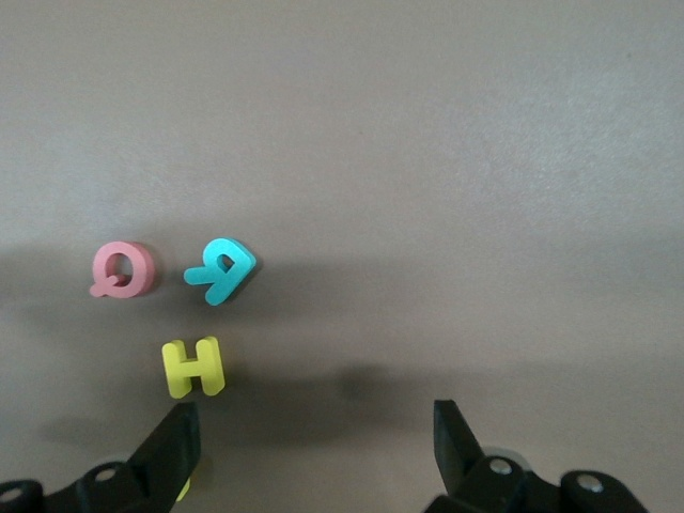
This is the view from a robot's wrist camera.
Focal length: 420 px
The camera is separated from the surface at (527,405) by 21.0 cm.
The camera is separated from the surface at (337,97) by 21.1 cm.
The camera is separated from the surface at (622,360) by 20.3 cm.
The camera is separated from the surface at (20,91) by 23.4 cm.
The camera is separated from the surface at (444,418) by 13.3 cm.
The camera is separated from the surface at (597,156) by 19.7 cm.
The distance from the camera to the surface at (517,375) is 21.0 cm.
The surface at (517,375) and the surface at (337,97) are 16.9 cm apart.
